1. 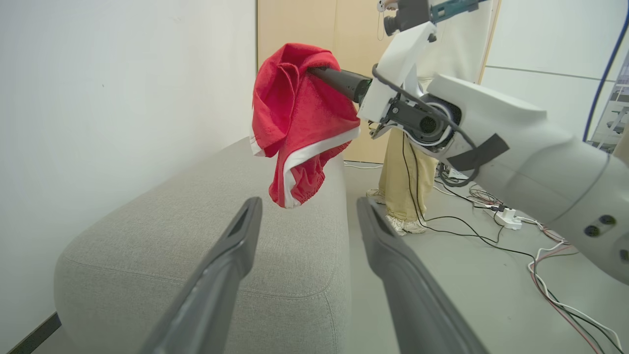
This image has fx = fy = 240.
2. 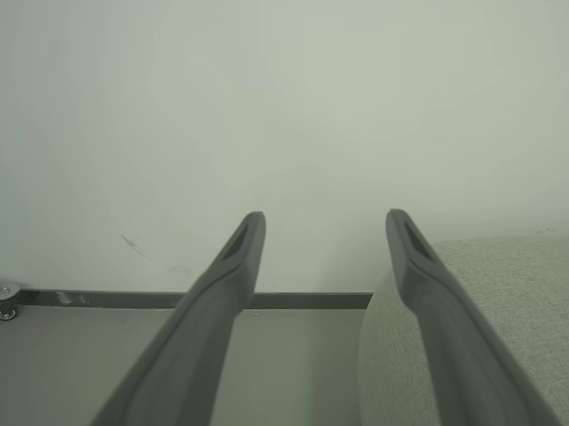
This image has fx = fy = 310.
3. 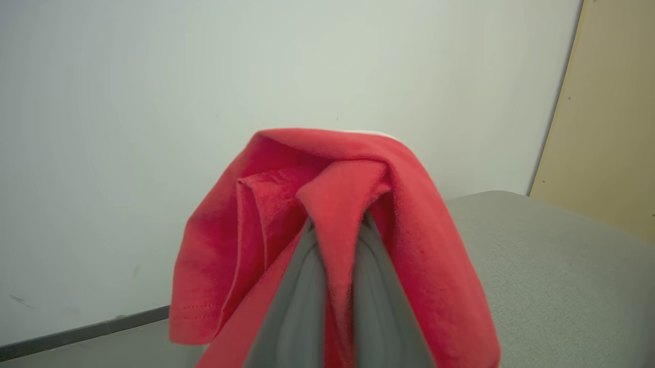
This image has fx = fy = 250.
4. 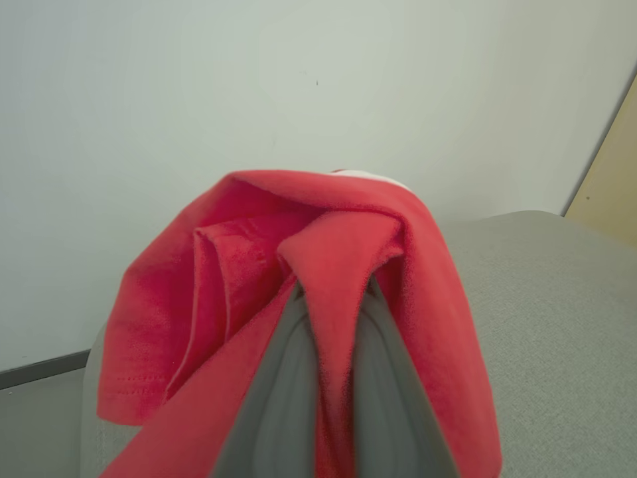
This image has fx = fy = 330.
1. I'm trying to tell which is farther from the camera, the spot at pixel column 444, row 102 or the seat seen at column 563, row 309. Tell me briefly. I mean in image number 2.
The spot at pixel column 444, row 102, it's more distant.
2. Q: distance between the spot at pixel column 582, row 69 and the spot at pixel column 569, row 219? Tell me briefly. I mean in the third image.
I'd say 2.4 feet.
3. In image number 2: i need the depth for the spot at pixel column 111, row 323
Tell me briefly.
Roughly 2.3 feet.
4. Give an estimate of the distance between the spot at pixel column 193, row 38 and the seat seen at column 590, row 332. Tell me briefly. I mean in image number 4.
Straight line: 2.2 feet.
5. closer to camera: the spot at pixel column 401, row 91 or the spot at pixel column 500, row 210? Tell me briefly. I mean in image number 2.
Should be the spot at pixel column 401, row 91.
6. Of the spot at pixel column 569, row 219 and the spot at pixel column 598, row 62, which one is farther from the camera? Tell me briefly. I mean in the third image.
The spot at pixel column 598, row 62 is farther.
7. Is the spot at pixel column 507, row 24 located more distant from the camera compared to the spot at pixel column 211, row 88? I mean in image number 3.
Yes.
